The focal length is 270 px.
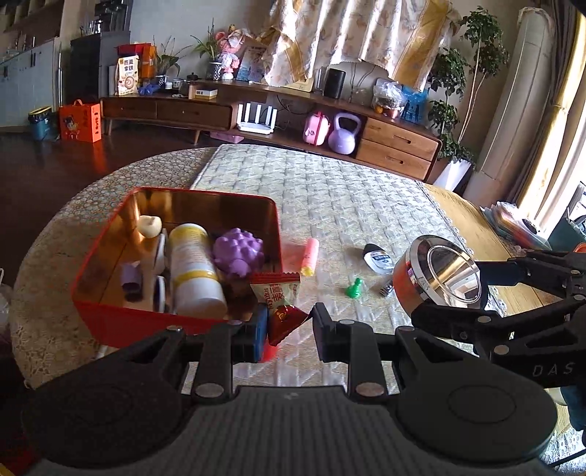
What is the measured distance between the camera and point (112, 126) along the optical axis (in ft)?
5.934

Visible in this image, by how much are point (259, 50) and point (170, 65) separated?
747 mm

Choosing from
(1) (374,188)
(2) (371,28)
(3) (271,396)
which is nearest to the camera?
(3) (271,396)

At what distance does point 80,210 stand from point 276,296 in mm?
382

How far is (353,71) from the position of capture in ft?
5.304

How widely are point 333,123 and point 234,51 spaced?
895 mm

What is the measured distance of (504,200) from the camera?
1469 mm

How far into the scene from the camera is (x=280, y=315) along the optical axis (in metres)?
0.145

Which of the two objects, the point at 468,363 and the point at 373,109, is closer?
the point at 468,363

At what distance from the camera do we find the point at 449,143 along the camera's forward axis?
1.474 m

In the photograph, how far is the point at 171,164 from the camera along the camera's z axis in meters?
0.499

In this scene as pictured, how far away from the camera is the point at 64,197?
1.117 metres

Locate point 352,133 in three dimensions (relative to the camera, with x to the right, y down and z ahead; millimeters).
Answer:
(396, -696, 1603)

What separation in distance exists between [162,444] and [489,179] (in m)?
2.075

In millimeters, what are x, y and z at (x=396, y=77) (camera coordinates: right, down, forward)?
(705, -1107, 1473)

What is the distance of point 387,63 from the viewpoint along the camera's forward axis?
1.382m

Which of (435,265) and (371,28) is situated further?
(371,28)

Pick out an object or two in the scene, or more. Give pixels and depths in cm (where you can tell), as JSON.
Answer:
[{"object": "purple spiky ball", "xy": [239, 251], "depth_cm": 25.0}, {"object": "small metal clipper", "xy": [386, 289]}, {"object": "red tin box", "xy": [172, 320]}, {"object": "pink tube", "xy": [310, 255], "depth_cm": 33.7}]
